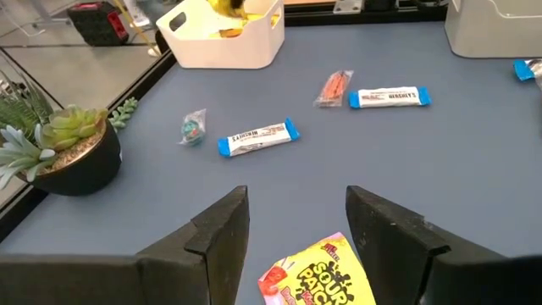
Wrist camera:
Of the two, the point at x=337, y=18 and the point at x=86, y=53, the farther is the point at x=86, y=53.
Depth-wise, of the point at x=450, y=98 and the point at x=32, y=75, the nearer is the point at x=450, y=98.
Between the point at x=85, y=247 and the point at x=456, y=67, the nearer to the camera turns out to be the point at x=85, y=247.
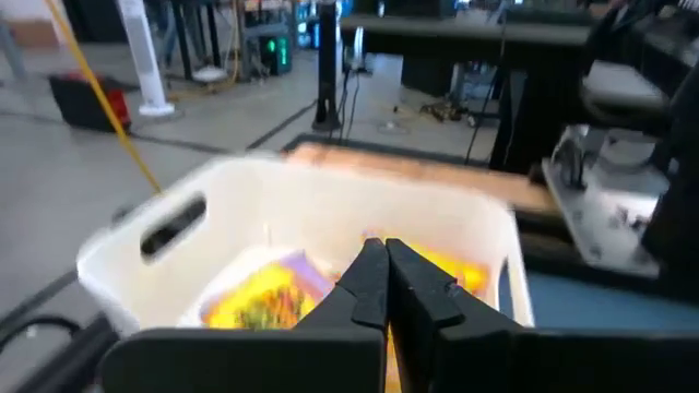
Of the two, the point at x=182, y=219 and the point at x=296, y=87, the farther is the point at x=296, y=87.
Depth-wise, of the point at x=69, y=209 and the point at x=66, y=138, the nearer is the point at x=69, y=209.
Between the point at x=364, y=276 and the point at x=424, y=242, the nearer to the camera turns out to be the point at x=364, y=276.
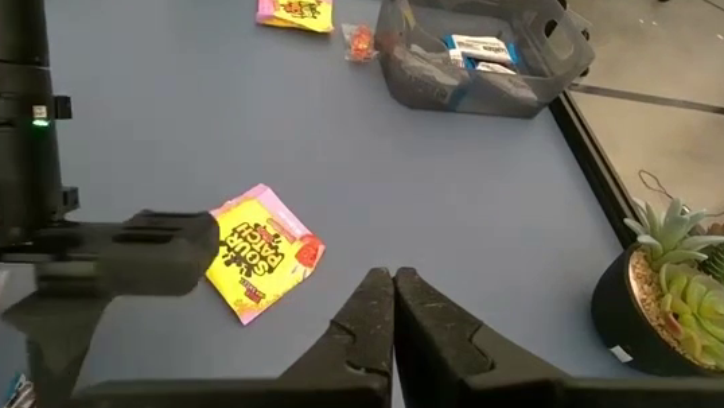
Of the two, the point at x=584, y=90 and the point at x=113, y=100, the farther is the point at x=584, y=90.
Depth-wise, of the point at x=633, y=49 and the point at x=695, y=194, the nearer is the point at x=695, y=194.
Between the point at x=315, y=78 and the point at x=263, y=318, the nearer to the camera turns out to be the point at x=263, y=318.
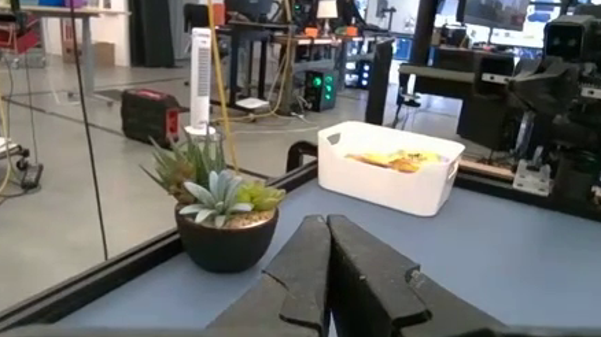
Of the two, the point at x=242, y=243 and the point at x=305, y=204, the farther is the point at x=305, y=204.
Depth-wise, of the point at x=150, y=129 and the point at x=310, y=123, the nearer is the point at x=150, y=129.
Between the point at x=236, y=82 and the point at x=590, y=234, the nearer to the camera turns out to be the point at x=590, y=234.
